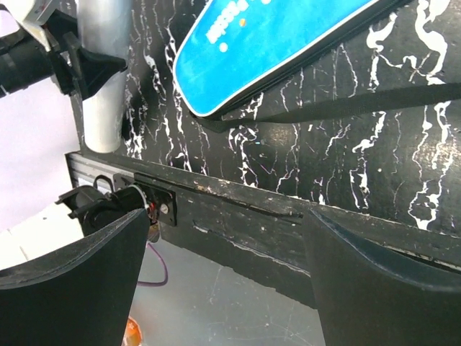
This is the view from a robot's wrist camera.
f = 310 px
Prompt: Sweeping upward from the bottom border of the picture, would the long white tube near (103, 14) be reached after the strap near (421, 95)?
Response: yes

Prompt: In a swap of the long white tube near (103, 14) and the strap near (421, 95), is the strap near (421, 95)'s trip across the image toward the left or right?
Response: left

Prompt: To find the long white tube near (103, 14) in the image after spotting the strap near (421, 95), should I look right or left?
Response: left

